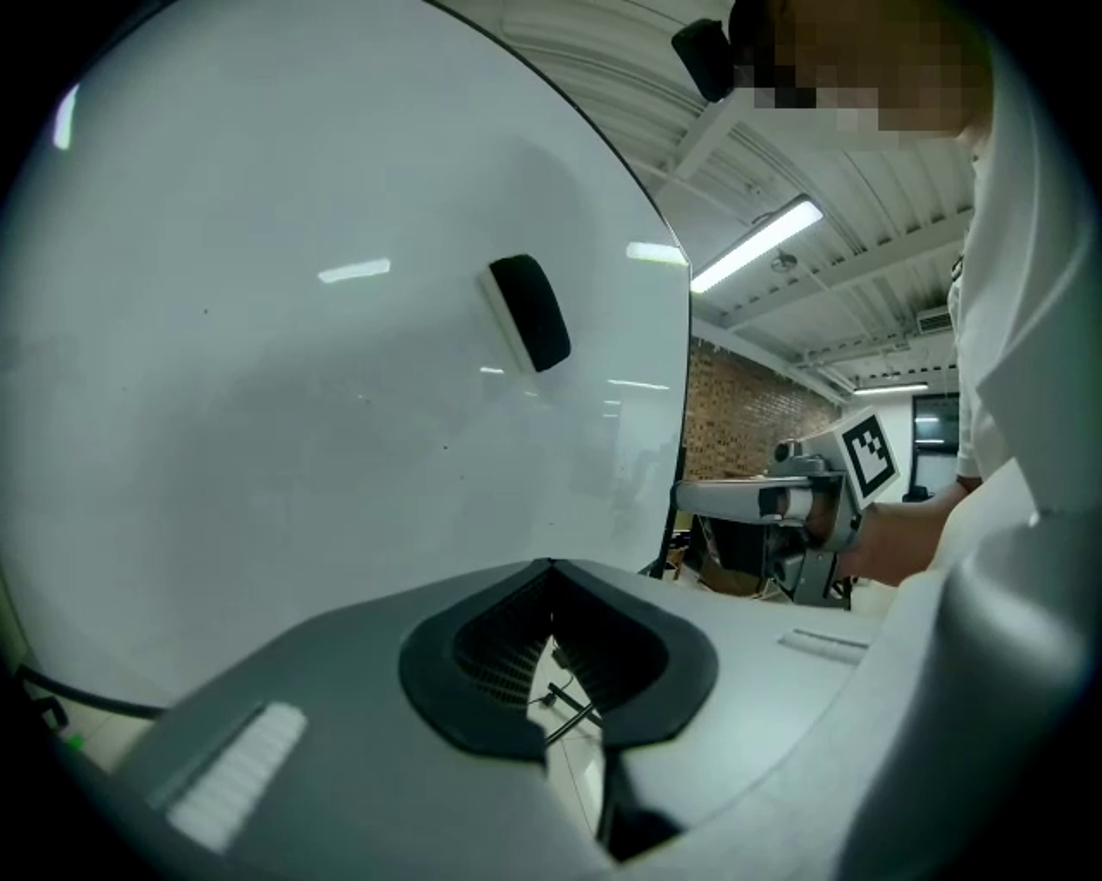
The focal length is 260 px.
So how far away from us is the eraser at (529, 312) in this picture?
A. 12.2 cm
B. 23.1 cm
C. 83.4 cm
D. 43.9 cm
B. 23.1 cm

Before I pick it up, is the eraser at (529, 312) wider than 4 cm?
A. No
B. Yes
B. Yes

